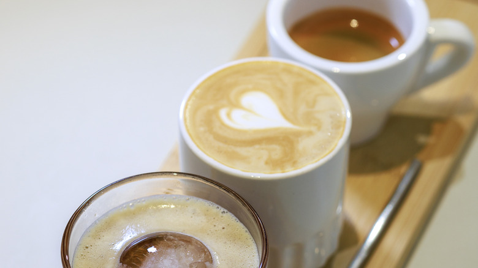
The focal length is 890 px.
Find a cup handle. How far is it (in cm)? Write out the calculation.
Position in the image: (450, 57)
Edge pixels: (414, 90), (461, 22)
Size in the image = √((461 − 414)² + (90 − 22)²) = 83 px
Real size ≈ 4.2 cm
Depth = focal length × real size ÷ size in the image = 890 × 4.2 ÷ 83 = 45.0 cm
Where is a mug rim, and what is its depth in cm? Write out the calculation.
Position in the image: (258, 174)
Edge pixels: (180, 126), (350, 124)
Size in the image = √((350 − 180)² + (126 − 124)²) = 170 px
Real size ≈ 7.1 cm
Depth = focal length × real size ÷ size in the image = 890 × 7.1 ÷ 170 = 37.2 cm
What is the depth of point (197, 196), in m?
0.358
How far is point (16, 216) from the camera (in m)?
0.457
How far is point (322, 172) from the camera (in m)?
0.370
